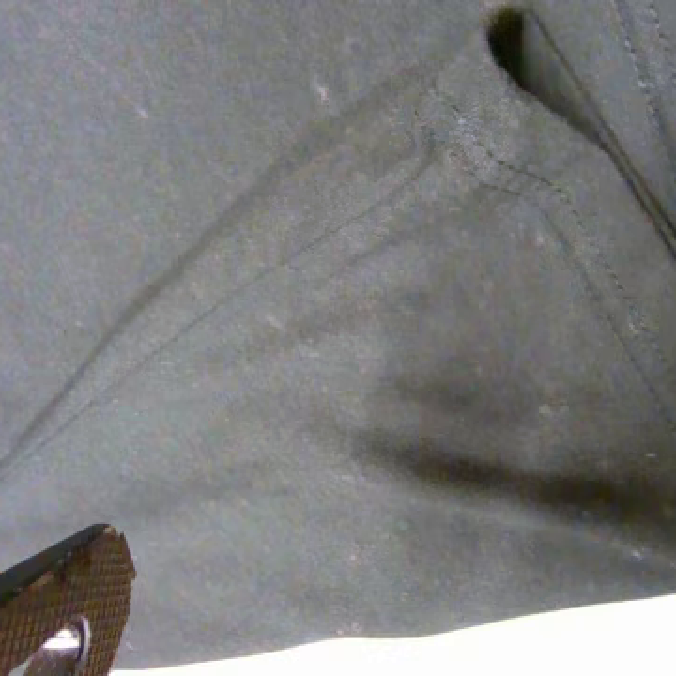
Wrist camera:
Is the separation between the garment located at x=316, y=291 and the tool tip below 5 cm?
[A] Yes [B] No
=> [B]
